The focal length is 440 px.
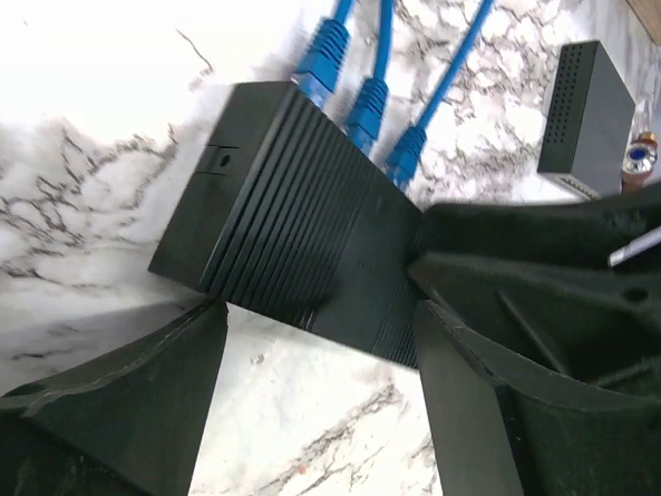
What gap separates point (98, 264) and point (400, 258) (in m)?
0.11

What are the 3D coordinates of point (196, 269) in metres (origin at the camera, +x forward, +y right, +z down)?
(0.119, -0.036, 0.006)

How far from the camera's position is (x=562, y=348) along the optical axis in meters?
0.17

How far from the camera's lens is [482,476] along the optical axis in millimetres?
78

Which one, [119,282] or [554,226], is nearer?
[119,282]

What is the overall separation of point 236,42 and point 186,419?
11.4 cm

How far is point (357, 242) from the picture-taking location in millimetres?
162

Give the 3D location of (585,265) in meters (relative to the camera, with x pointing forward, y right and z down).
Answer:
(0.205, 0.122, 0.009)

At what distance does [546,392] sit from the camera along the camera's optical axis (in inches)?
2.78

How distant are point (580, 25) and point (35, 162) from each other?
0.40 meters

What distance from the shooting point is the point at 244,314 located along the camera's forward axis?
0.530 feet

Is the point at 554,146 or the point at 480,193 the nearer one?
the point at 480,193

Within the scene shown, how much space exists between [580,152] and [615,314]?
214 mm

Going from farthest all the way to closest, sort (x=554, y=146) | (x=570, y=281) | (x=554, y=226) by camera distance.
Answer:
(x=554, y=146), (x=554, y=226), (x=570, y=281)

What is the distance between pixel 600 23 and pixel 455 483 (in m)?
0.44

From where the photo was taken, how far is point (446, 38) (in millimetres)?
222

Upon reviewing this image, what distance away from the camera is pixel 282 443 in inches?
7.38

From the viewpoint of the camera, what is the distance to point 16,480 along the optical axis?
0.06 metres

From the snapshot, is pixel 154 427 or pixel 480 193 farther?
pixel 480 193

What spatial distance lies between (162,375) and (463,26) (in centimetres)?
22.6

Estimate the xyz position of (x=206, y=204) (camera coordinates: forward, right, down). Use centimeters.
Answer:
(12.6, -3.6, -1.2)

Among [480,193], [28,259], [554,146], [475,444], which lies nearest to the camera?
[475,444]

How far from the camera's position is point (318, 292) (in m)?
0.15
